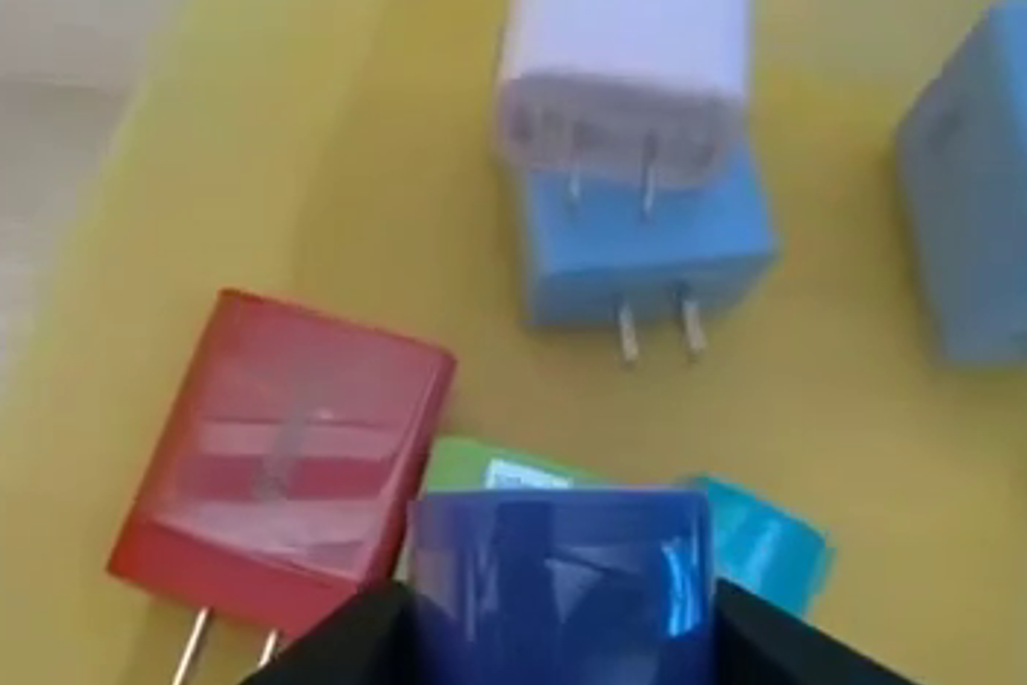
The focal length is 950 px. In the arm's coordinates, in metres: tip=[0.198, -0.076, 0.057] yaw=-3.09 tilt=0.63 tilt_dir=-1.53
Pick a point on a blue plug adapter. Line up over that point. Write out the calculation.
Blue plug adapter: at (560, 651)
Going straight down, the gripper lands at: (566, 626)
Gap right in the image ≈ -0.003 m
Gap up in the image ≈ -0.005 m
Image right, in the arm's axes = (cos(yaw), sin(yaw)) = (cos(-3.09), sin(-3.09)) = (-0.999, -0.052)
Image up, in the arm's axes = (-sin(yaw), cos(yaw)) = (0.052, -0.999)
Move = gap right × image right + gap up × image up = -0.003 × (-0.999, -0.052) + (-0.005) × (0.052, -0.999) = (0.003, 0.005) m
New position = tip + move = (0.198, -0.076) + (0.003, 0.005) = (0.201, -0.071) m
Length of the move = √(0.003² + 0.005²) = 0.006 m
Lined up to begin with (within 0.02 m)? 0.006 < 0.02, so yes
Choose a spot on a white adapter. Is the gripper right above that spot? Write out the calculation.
White adapter: at (627, 42)
Going straight down, the gripper lands at: (566, 626)
Gap right in the image ≈ 0.014 m
Gap up in the image ≈ 0.094 m
Image right, in the arm's axes = (cos(yaw), sin(yaw)) = (cos(-3.09), sin(-3.09)) = (-0.999, -0.052)
Image up, in the arm's axes = (-sin(yaw), cos(yaw)) = (0.052, -0.999)
Move = gap right × image right + gap up × image up = 0.014 × (-0.999, -0.052) + 0.094 × (0.052, -0.999) = (-0.009, -0.095) m
New position = tip + move = (0.198, -0.076) + (-0.009, -0.095) = (0.189, -0.171) m
Length of the move = √((-0.009)² + (-0.095)²) = 0.095 m
Lined up (within 0.02 m)? 0.095 ≥ 0.02, so no
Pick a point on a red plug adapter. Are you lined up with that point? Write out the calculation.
Red plug adapter: at (285, 481)
Going straight down, the gripper lands at: (566, 626)
Gap right in the image ≈ -0.042 m
Gap up in the image ≈ 0.028 m
Image right, in the arm's axes = (cos(yaw), sin(yaw)) = (cos(-3.09), sin(-3.09)) = (-0.999, -0.052)
Image up, in the arm's axes = (-sin(yaw), cos(yaw)) = (0.052, -0.999)
Move = gap right × image right + gap up × image up = -0.042 × (-0.999, -0.052) + 0.028 × (0.052, -0.999) = (0.043, -0.026) m
New position = tip + move = (0.198, -0.076) + (0.043, -0.026) = (0.241, -0.102) m
Length of the move = √(0.043² + (-0.026)²) = 0.050 m
Lined up (within 0.02 m)? 0.050 ≥ 0.02, so no
